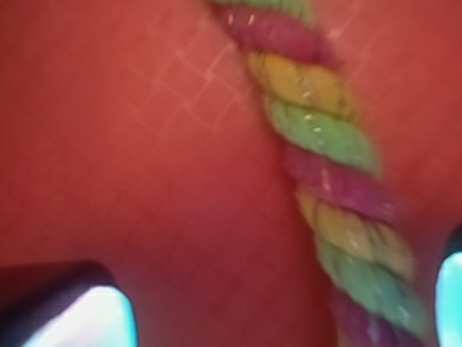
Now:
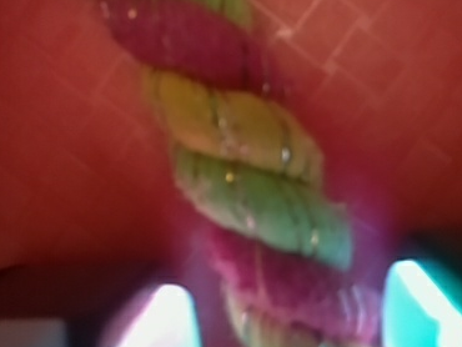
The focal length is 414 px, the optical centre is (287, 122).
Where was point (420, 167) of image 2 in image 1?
[425, 125]
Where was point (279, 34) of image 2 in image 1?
[331, 33]
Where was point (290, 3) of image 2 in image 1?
[338, 14]
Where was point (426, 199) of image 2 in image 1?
[429, 147]
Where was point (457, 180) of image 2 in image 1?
[450, 134]
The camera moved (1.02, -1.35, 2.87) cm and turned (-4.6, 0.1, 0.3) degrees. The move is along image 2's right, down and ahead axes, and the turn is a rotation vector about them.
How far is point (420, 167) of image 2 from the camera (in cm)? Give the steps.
In image 1: (425, 125)
Lens distortion: small
With the camera's turn undone = (425, 125) rotated by (4.6, -0.1, -0.3) degrees = (424, 91)
Shift in y = 91 - 167 = -76 px
Pixels from centre = 91 - 122 = -31 px
Depth = (focal length * move down - pixels from centre * move ahead) / shift = (414 * (-1.35) - (-31) * 2.87) / (-76) = (-558.9 - (-88.97)) / (-76) = -469.93 / (-76) = 6.2 cm
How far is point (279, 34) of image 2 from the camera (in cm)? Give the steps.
In image 1: (331, 33)
Lens distortion: small
With the camera's turn undone = (331, 33) rotated by (4.6, -0.1, -0.3) degrees = (331, -3)
Shift in x = 331 - 279 = 52 px
Pixels from centre = 331 - 287 = 44 px
Depth = (focal length * move right - pixels from centre * move ahead) / shift = (414 * 1.02 - 44 * 2.87) / 52 = (422.28 - 126.28) / 52 = 296 / 52 = 5.7 cm
